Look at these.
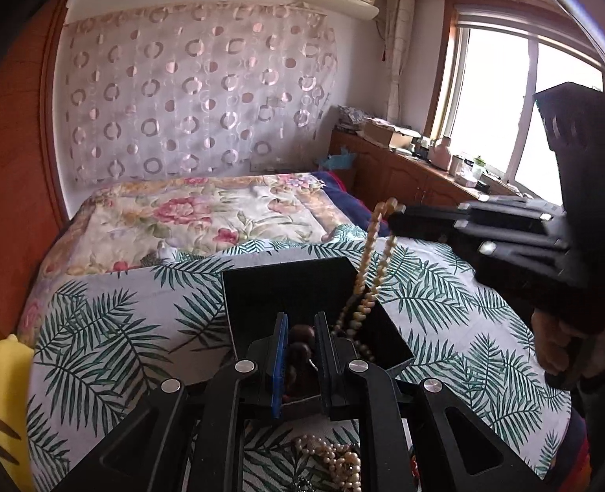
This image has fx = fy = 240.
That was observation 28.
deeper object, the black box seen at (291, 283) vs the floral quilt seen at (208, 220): The floral quilt
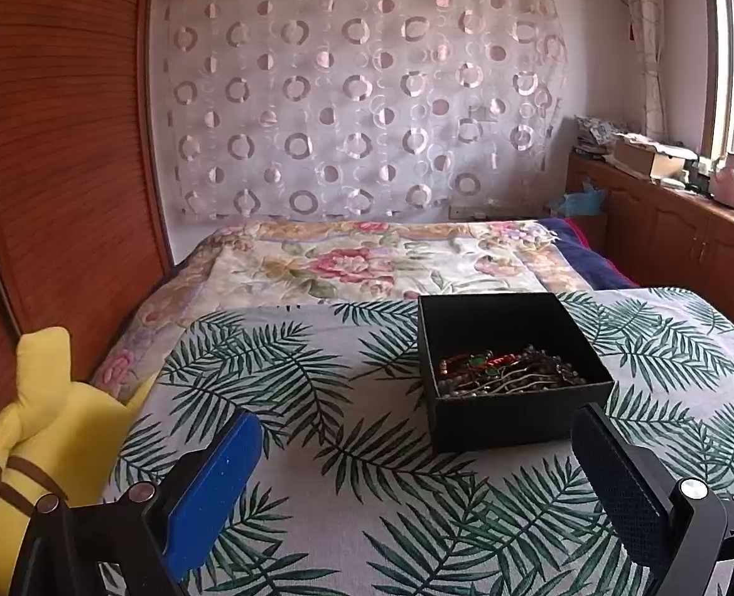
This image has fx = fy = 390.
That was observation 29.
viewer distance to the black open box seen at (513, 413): 9.0 inches
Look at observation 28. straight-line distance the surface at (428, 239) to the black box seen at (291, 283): 5.5 inches
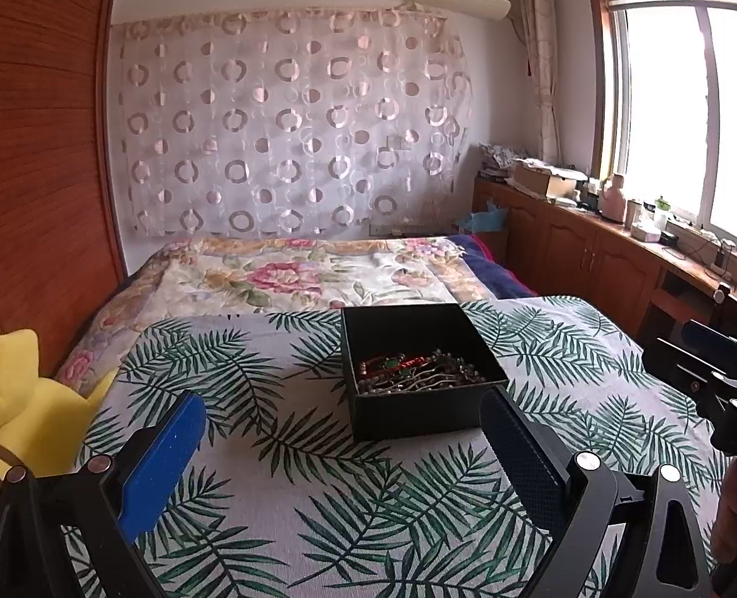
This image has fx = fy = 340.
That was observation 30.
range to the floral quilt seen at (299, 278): 46.9 inches
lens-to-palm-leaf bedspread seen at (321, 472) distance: 9.3 inches
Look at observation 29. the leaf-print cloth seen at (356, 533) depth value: 8.0 inches
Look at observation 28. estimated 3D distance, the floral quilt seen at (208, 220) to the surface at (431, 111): 72.7 inches
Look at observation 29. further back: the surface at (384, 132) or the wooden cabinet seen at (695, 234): The surface at (384, 132)
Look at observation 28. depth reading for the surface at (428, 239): 5.0 inches
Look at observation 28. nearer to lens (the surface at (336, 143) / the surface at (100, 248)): The surface at (100, 248)
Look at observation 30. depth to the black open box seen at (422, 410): 10.0 inches
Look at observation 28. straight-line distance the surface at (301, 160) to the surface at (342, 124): 20.5 inches
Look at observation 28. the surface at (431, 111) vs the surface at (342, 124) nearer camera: The surface at (431, 111)
